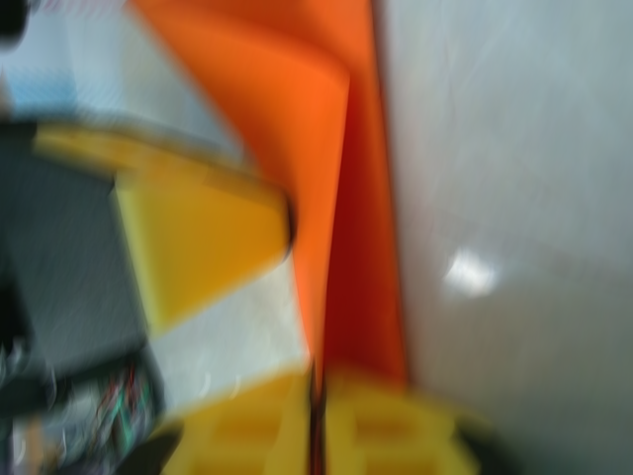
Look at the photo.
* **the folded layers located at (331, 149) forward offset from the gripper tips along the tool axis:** 0.7 centimetres
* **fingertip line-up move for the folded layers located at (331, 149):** right: 0.2 centimetres and up: 5.5 centimetres
